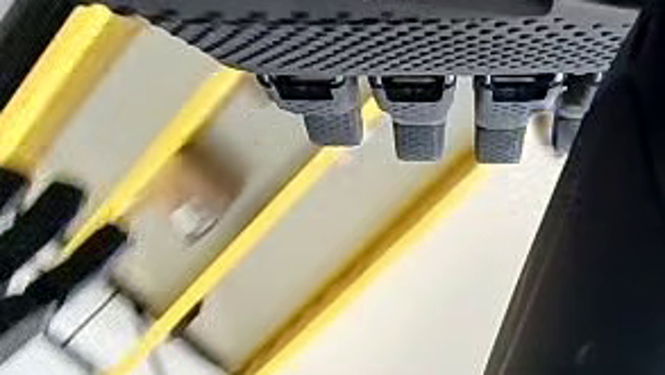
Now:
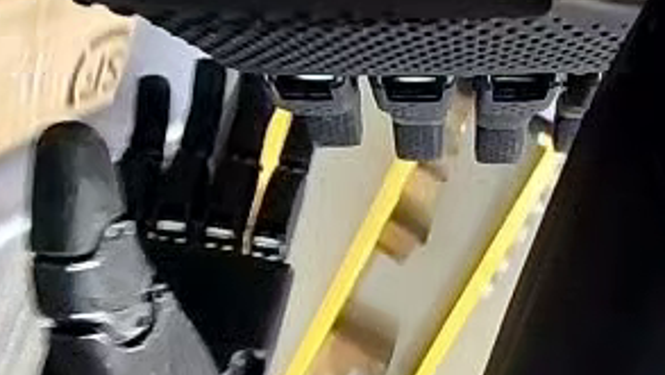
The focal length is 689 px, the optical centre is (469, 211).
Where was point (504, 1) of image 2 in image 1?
on the gripper
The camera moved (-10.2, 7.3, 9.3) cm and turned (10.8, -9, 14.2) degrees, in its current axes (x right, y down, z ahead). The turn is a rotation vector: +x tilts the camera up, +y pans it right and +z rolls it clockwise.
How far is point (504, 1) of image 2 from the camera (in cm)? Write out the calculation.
Same point in image 1: it moves with the camera, so can't triangulate
Estimated depth: about 6.2 cm
